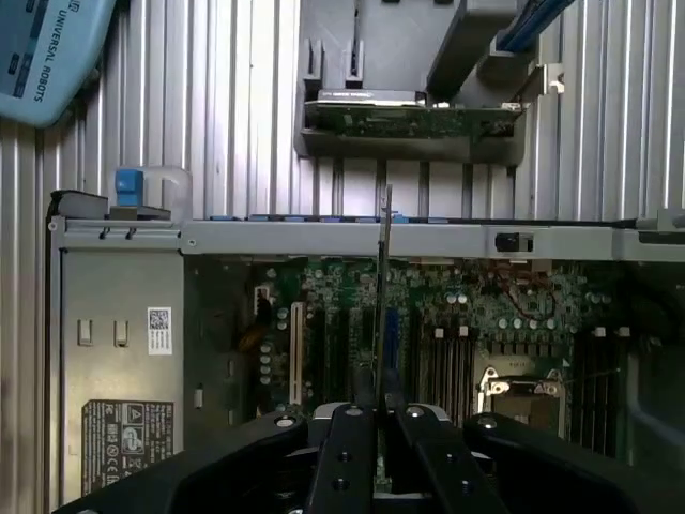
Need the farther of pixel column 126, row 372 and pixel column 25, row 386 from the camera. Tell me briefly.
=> Pixel column 25, row 386, I'd say.
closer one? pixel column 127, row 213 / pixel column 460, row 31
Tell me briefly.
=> Should be pixel column 127, row 213.
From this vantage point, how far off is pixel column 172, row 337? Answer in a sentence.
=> I'd estimate 0.225 metres.
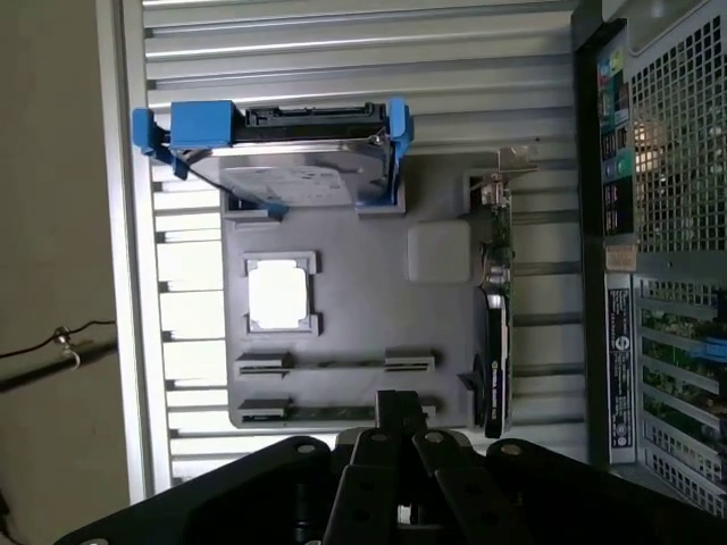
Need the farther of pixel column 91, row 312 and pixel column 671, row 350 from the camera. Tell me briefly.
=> Pixel column 91, row 312, I'd say.
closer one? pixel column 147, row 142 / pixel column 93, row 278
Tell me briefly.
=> Should be pixel column 147, row 142.
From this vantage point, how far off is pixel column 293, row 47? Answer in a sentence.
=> I'd estimate 0.347 metres.
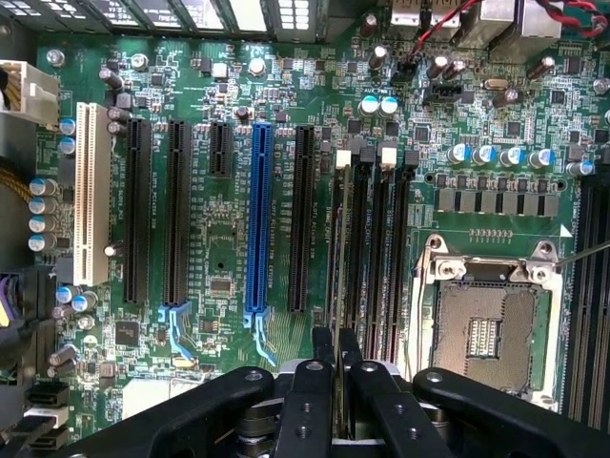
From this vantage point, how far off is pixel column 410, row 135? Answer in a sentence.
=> I'd estimate 0.186 metres.
